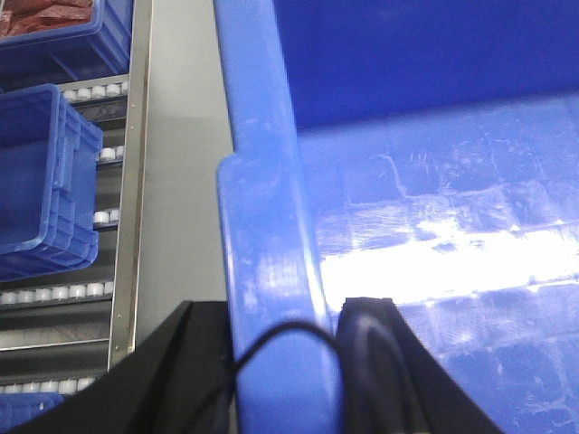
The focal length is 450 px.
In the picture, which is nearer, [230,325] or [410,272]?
[230,325]

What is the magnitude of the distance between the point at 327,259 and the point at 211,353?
0.20 m

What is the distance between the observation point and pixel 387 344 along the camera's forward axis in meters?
0.09

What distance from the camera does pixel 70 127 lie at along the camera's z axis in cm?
81.7

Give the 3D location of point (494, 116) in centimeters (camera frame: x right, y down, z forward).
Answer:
(14.8, -5.7, 31.0)

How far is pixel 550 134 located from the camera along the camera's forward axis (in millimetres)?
306

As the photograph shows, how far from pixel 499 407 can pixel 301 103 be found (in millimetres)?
210

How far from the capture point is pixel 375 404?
0.255 feet

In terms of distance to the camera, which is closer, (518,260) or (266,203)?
(266,203)

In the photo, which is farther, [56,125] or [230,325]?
[56,125]

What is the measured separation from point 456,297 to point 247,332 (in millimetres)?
218

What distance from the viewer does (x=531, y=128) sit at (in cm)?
30.7

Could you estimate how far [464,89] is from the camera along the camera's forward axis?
294 mm

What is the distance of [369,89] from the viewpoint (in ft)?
0.90

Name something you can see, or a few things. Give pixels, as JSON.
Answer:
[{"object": "blue crate", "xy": [46, 172]}, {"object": "steel roller rack", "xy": [136, 181]}, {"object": "thin black cable", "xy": [291, 325]}]

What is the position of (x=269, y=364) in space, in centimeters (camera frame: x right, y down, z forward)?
(-0.2, 3.3, 8.8)

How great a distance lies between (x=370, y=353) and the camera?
0.09m

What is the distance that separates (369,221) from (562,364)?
5.36 inches
